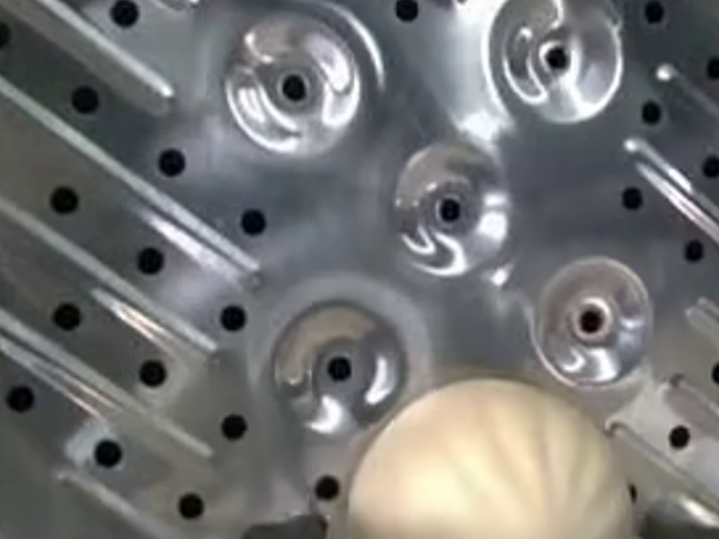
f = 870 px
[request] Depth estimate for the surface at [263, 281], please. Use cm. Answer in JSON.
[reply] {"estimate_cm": 22.2}
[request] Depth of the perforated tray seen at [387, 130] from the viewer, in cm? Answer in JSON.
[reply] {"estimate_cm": 22.5}
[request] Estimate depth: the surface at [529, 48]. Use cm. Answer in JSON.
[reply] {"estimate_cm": 23.0}
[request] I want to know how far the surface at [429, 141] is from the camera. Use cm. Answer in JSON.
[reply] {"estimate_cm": 22.7}
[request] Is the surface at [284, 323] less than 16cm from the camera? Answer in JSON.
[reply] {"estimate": false}
